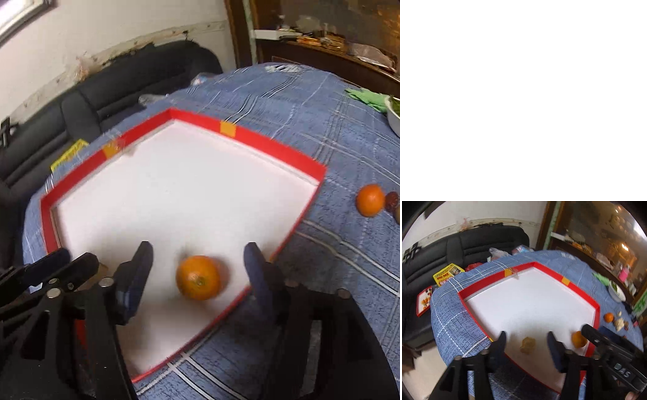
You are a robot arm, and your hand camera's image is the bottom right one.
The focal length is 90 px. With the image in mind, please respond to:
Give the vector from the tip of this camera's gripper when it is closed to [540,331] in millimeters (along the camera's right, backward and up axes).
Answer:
(27, -31, -3)

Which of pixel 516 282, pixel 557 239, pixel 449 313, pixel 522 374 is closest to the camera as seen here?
pixel 522 374

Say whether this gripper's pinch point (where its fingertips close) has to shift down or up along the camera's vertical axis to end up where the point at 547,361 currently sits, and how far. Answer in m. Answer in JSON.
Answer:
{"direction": "down", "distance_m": 0.048}

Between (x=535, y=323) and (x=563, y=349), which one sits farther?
(x=535, y=323)

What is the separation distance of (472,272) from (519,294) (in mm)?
154

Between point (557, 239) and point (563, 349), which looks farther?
point (557, 239)

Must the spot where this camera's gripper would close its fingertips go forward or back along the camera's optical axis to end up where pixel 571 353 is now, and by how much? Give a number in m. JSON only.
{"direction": "back", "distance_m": 0.057}

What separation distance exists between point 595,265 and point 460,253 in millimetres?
1326

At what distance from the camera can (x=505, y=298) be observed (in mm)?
195

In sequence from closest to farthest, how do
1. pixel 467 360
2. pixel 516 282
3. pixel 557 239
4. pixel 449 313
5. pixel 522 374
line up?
pixel 467 360 < pixel 522 374 < pixel 449 313 < pixel 516 282 < pixel 557 239

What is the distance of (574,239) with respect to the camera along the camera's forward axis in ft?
2.775

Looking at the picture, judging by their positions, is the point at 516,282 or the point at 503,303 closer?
the point at 503,303

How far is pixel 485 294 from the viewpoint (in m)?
0.190

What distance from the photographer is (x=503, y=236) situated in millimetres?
844

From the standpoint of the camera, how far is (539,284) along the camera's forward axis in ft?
0.821

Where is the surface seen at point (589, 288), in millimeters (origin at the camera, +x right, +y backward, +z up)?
(271, -322, 90)

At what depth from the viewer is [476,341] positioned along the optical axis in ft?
0.413

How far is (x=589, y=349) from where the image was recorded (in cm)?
14.2

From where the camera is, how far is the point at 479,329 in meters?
0.140

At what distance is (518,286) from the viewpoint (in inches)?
8.87

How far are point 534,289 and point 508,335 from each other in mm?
136

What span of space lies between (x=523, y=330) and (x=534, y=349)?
3.8 centimetres

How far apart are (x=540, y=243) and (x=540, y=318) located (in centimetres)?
143.7

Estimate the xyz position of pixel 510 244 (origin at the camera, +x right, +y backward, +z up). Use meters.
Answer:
(-0.176, -0.964, 0.808)

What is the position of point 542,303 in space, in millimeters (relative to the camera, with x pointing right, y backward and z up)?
(37, -205, 14)

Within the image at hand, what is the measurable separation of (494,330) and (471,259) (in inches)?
37.90

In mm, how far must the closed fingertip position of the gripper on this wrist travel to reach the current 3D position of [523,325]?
33
